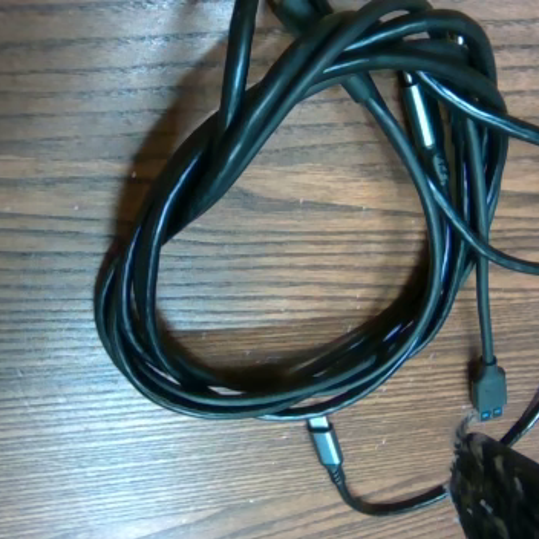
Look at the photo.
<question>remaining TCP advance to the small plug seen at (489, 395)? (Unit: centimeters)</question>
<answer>roughly 11 cm</answer>
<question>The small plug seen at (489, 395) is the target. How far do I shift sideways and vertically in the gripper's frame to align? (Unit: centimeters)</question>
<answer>right by 12 cm, down by 8 cm</answer>
